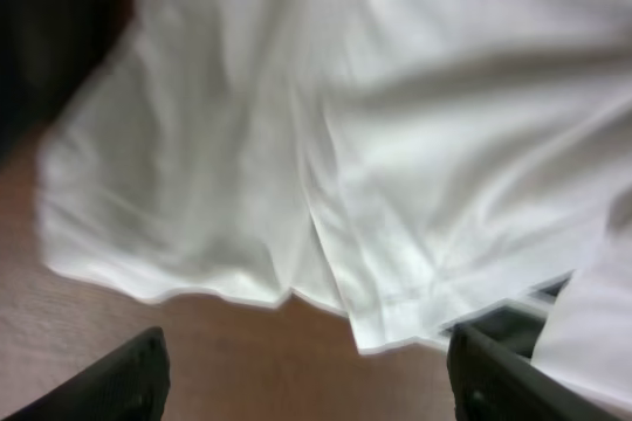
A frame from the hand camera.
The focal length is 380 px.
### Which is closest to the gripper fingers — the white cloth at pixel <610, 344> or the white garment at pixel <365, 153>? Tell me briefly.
The nearer one: the white garment.

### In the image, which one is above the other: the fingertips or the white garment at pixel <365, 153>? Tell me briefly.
The white garment at pixel <365, 153> appears above the fingertips in the image.

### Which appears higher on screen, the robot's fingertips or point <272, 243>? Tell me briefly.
In the camera image, point <272, 243> appears higher than the robot's fingertips.

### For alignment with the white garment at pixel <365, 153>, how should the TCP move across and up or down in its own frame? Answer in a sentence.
The gripper should go 0.9 inches right and 1.0 inches up.

